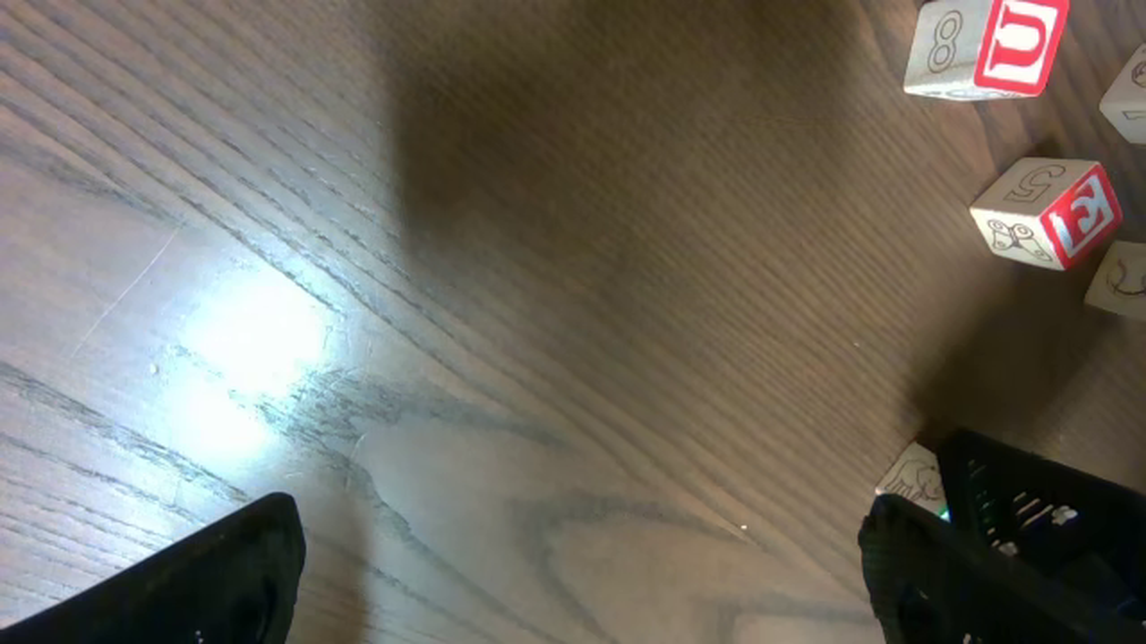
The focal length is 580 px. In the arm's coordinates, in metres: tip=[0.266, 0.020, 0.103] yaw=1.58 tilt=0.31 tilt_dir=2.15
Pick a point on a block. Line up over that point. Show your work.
Block: at (1048, 213)
Where the gripper would land: (486, 326)
Error right in the image ≈ 0.202 m
Error up in the image ≈ 0.041 m
Image right, in the arm's axes = (cos(yaw), sin(yaw)) = (cos(1.58), sin(1.58)) = (-0.009, 1.000)
Image up, in the arm's axes = (-sin(yaw), cos(yaw)) = (-1.000, -0.009)
Move = error right * image right + error up * image up = 0.202 * (-0.009, 1.000) + 0.041 * (-1.000, -0.009) = (-0.043, 0.202) m
Goal = tip + move = (0.266, 0.020) + (-0.043, 0.202) = (0.223, 0.222) m
Length of the move = sqrt((-0.043)^2 + 0.202^2) = 0.207 m
Lined up already (within 0.02 m)? 0.207 >= 0.02, so no
